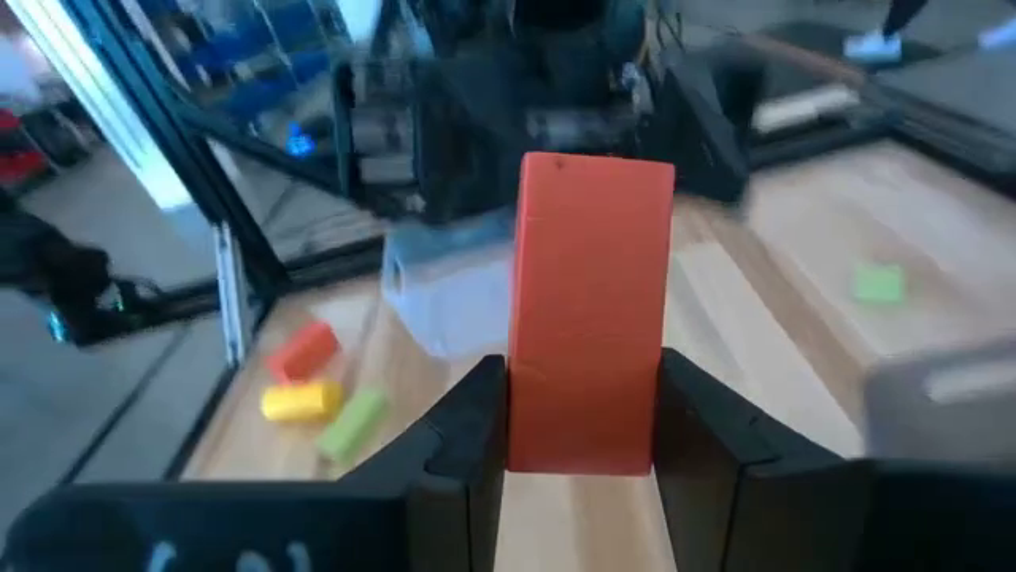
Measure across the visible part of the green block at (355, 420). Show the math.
Physical size ≈ 6.1 cm
Edges: (329, 456), (377, 391)
Apparent size = sqrt((377 - 329)^2 + (456 - 391)^2) = 81 px
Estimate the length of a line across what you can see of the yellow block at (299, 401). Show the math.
Physical size ≈ 6.9 cm
Edges: (260, 403), (340, 399)
Apparent size = sqrt((340 - 260)^2 + (403 - 399)^2) = 80 px
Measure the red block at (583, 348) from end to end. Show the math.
Physical size ≈ 5.9 cm
Edges: (574, 472), (599, 157)
Apparent size = sqrt((599 - 574)^2 + (472 - 157)^2) = 316 px
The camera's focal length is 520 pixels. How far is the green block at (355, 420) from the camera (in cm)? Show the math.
Depth = focal length * physical size / apparent size = 520 * 6.1 / 81 = 39.2 cm
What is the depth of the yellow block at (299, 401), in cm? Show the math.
Depth = focal length * physical size / apparent size = 520 * 6.9 / 80 = 44.9 cm
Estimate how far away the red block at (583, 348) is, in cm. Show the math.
Depth = focal length * physical size / apparent size = 520 * 5.9 / 316 = 9.7 cm
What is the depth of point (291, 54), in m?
4.877
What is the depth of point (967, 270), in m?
0.375
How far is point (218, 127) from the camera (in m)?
0.510
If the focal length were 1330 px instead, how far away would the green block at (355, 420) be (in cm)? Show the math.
Depth = focal length * physical size / apparent size = 1330 * 6.1 / 81 = 100.2 cm
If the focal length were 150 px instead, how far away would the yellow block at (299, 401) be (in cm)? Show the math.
Depth = focal length * physical size / apparent size = 150 * 6.9 / 80 = 12.9 cm
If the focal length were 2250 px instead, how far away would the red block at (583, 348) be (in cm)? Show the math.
Depth = focal length * physical size / apparent size = 2250 * 5.9 / 316 = 42.0 cm
